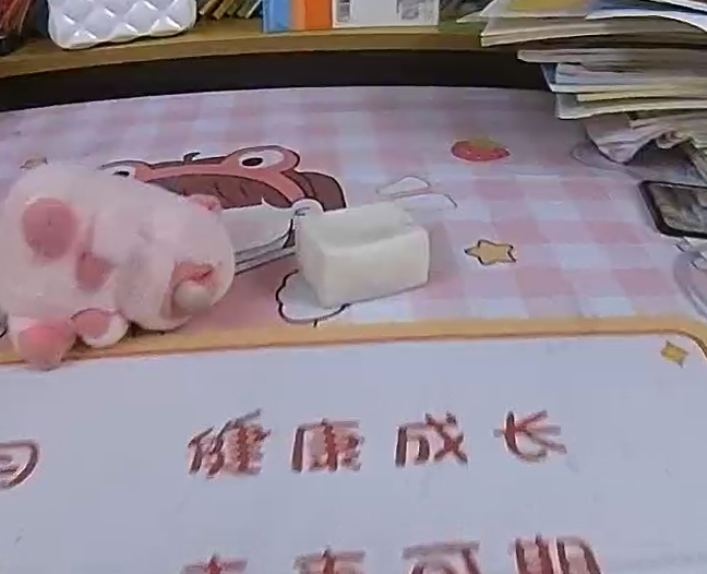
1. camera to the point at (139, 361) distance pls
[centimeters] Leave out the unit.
33.9
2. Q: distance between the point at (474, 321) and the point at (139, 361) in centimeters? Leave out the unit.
14.7
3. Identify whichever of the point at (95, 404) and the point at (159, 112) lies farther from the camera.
point at (159, 112)
